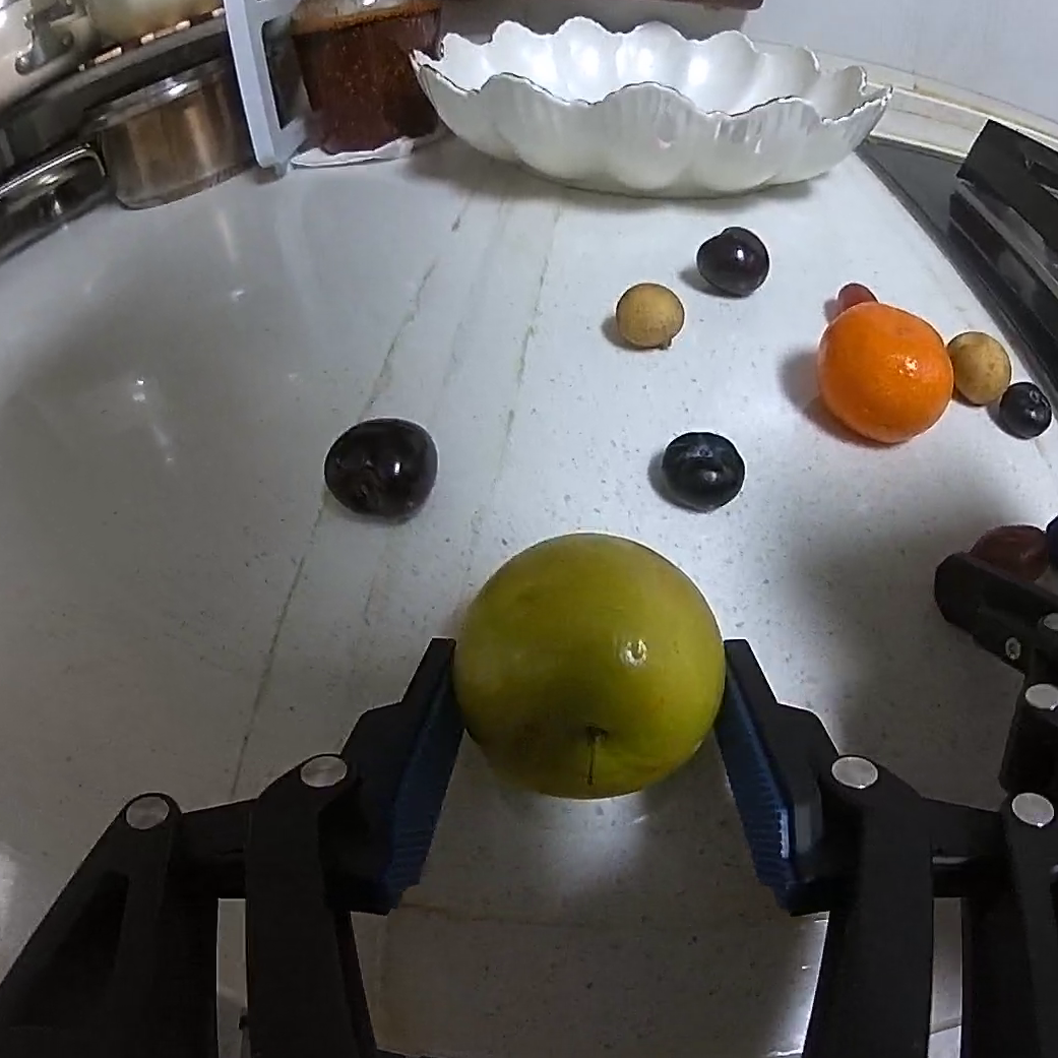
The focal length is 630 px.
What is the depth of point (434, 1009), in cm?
8.6
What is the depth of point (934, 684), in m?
0.131
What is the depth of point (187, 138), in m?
0.316
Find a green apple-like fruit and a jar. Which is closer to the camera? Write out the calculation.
Green apple-like fruit: pixel (592, 655), depth: about 9.1 cm
Jar: pixel (371, 12), depth: about 28.0 cm
Comparison: 9.1 < 28.0
Closer to the camera: green apple-like fruit
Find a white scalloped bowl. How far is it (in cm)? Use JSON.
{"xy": [647, 109], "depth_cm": 22.2}
